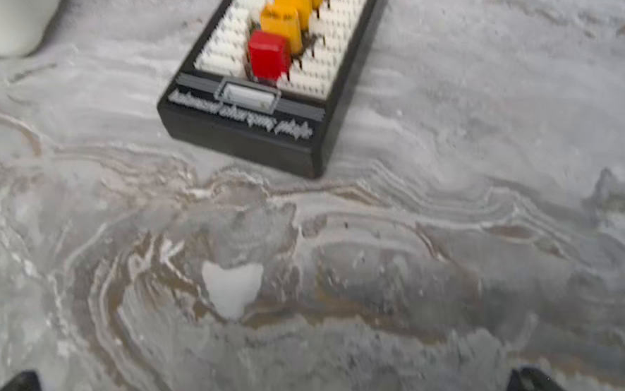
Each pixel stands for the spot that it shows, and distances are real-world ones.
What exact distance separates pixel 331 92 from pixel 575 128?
92 mm

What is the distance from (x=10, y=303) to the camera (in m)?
0.162

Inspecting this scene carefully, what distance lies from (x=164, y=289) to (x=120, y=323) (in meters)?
0.016

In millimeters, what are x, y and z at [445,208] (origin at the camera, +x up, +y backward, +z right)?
(-3, -170, 46)

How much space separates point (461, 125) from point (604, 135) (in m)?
0.051

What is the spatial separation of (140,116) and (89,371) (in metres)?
0.094

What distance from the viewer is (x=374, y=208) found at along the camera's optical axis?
17.1 cm

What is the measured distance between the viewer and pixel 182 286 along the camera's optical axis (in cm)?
16.1

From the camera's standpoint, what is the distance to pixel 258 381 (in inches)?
5.79

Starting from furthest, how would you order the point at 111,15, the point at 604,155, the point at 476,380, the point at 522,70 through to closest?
1. the point at 111,15
2. the point at 522,70
3. the point at 604,155
4. the point at 476,380

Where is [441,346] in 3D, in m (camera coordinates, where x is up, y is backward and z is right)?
(-0.040, -0.149, 0.037)

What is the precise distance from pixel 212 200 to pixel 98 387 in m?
0.065

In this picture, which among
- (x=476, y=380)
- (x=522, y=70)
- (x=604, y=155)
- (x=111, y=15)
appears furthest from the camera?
(x=111, y=15)

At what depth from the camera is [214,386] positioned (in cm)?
14.7

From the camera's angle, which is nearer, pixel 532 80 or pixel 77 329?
pixel 77 329

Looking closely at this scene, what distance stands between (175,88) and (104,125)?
39mm

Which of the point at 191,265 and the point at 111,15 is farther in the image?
the point at 111,15

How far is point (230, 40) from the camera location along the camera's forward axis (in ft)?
0.639

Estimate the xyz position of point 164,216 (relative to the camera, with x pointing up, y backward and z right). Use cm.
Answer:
(-0.6, -17.4, -5.5)

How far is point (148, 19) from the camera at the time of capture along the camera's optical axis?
226 millimetres

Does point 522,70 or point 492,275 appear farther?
point 522,70

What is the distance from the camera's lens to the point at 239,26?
19.8cm

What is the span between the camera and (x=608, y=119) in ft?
0.604
